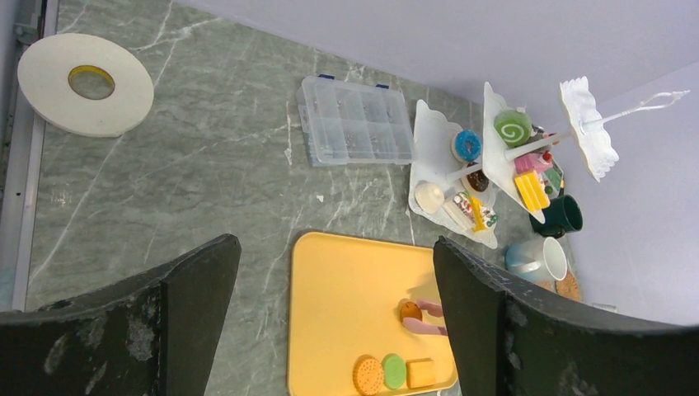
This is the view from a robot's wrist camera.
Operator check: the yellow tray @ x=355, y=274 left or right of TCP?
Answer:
Going by the photo, right.
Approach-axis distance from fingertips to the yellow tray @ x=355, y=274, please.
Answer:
16.8 cm forward.
